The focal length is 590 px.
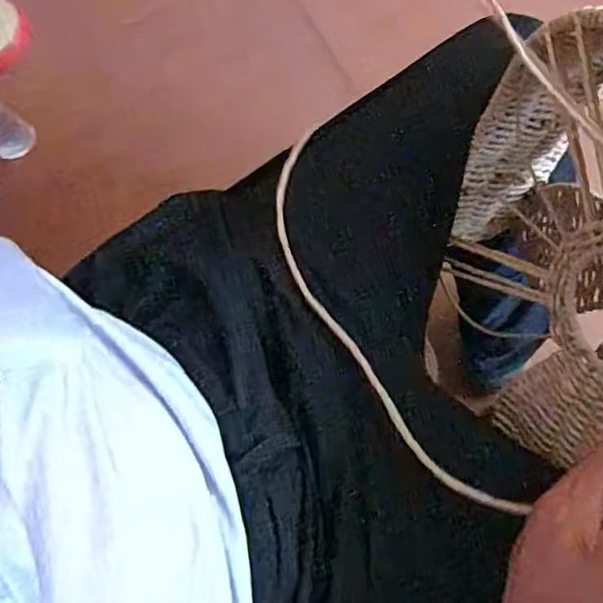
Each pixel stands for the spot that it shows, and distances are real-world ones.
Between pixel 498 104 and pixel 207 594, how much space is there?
0.322 meters

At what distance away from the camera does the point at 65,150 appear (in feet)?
3.748

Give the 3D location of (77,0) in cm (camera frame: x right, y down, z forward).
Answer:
(-41.3, -59.4, 118.8)

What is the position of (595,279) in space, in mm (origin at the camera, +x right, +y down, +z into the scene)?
(246, -18, 458)

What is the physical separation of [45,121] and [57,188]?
0.401 feet

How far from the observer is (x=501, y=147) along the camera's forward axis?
42.6 cm

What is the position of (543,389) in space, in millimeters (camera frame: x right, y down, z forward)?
(170, 58, 403)

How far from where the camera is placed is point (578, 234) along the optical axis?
13.37 inches

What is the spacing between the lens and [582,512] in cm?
29.1

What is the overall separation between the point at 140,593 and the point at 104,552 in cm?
2.4

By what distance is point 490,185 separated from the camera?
1.528 ft

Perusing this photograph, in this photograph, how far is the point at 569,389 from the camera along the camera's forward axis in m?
0.380

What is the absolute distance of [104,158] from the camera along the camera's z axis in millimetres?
1156

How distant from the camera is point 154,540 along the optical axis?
0.324 metres

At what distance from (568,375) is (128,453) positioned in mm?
256

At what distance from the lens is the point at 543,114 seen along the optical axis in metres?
0.405
